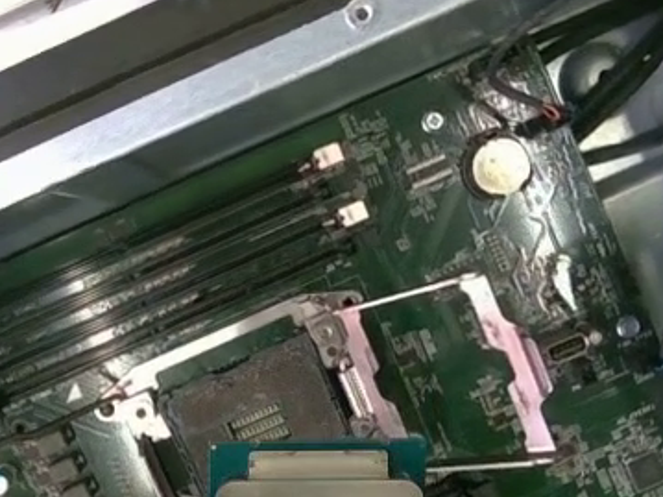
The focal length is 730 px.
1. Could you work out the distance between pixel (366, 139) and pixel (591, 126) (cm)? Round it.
approx. 9 centimetres
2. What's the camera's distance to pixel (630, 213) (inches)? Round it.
approx. 11 inches
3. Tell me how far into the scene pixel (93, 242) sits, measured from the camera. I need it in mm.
approx. 253 millimetres
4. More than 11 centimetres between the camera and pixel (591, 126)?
yes
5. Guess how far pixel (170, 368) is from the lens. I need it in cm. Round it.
approx. 26 centimetres
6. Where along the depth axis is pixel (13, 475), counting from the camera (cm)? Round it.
approx. 25 centimetres
